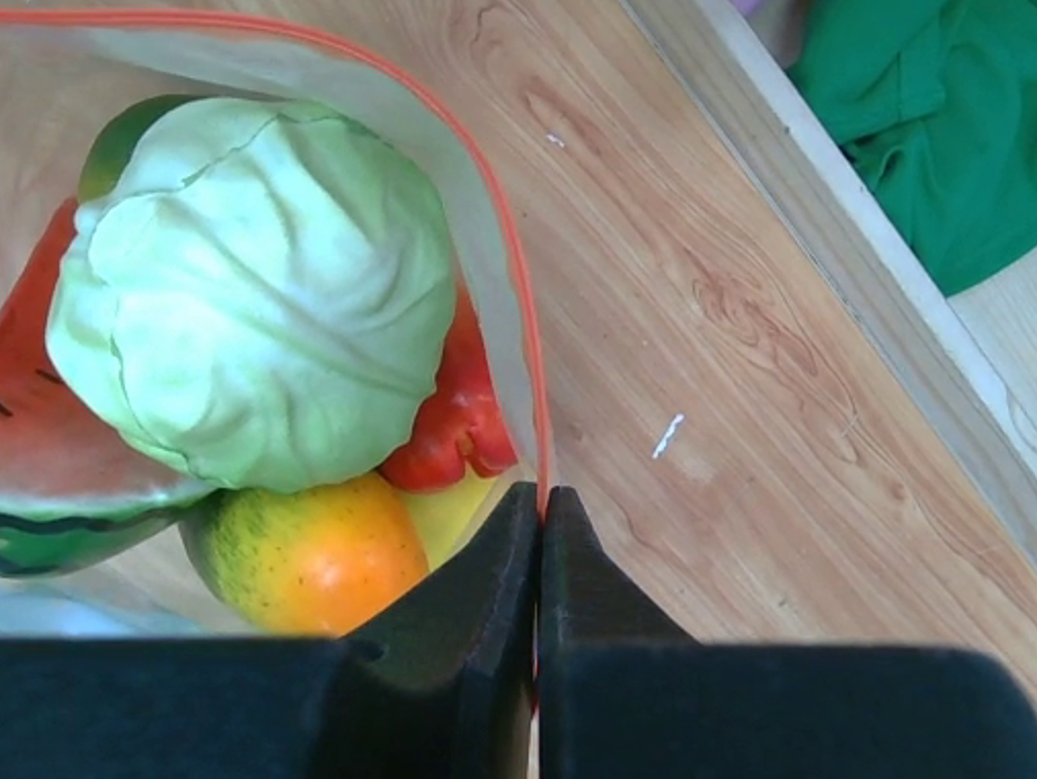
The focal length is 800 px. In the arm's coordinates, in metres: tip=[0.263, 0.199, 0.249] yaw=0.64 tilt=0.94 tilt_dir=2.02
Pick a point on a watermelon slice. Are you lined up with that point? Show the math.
Watermelon slice: at (39, 493)
Where the gripper would land, going straight down: (479, 481)
Gap right in the picture ≈ -0.104 m
Gap up in the picture ≈ 0.000 m
Picture right, in the arm's axes = (cos(yaw), sin(yaw)) = (cos(0.64), sin(0.64)) = (0.802, 0.597)
Picture up, in the arm's axes = (-sin(yaw), cos(yaw)) = (-0.597, 0.802)
Move = gap right * picture right + gap up * picture up = -0.104 * (0.802, 0.597) + 0.000 * (-0.597, 0.802) = (-0.083, -0.062) m
Target = tip + move = (0.263, 0.199) + (-0.083, -0.062) = (0.180, 0.137) m
Distance to move = sqrt((-0.083)^2 + (-0.062)^2) = 0.104 m
Lined up (within 0.02 m)? 0.104 >= 0.02, so no
